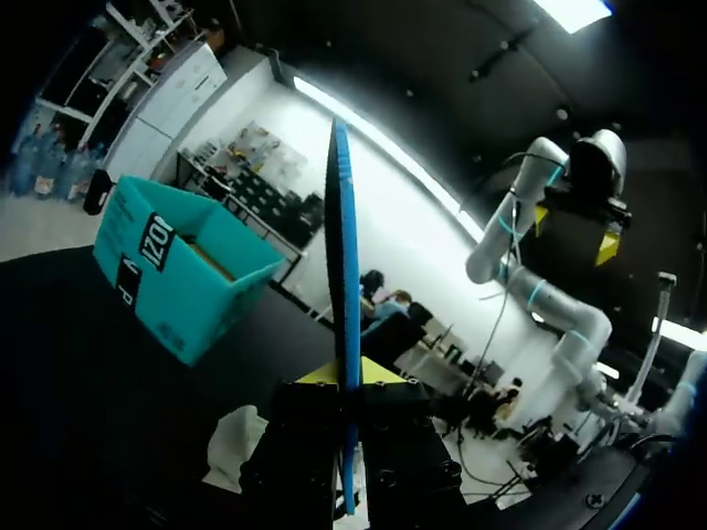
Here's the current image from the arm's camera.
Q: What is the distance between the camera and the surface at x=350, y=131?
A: 3008 mm.
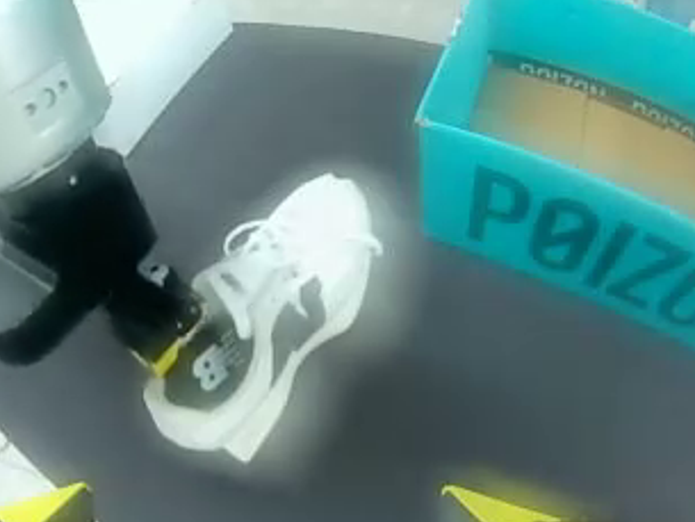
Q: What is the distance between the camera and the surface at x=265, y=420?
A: 387 mm.
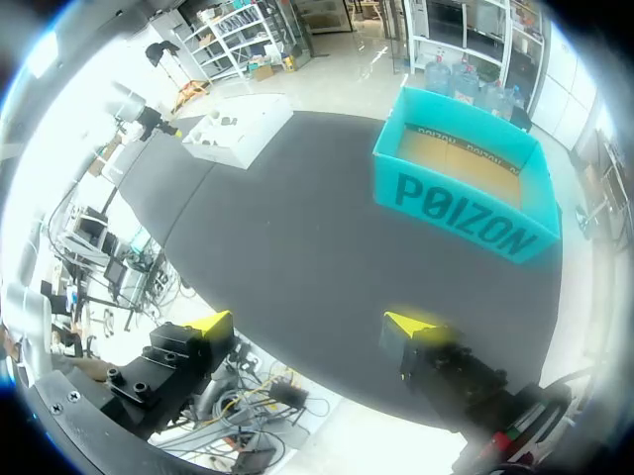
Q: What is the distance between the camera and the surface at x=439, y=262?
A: 369 mm.
